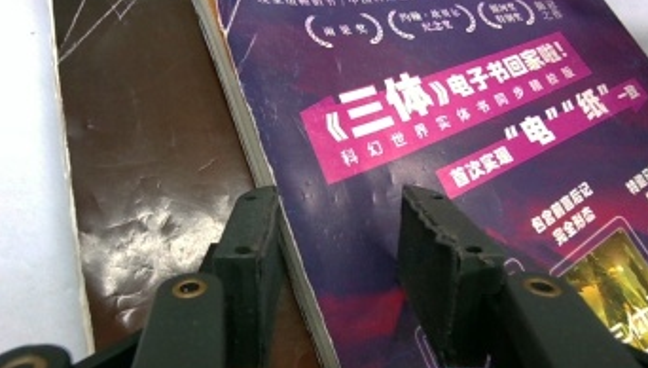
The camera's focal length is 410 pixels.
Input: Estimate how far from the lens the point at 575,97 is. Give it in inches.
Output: 6
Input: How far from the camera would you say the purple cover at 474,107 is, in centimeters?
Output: 13
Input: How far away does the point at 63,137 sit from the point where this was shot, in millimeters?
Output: 104
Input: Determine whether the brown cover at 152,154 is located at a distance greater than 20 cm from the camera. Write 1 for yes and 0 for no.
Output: 0
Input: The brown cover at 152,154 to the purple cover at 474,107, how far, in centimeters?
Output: 10
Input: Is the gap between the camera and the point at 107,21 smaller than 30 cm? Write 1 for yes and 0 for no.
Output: 1
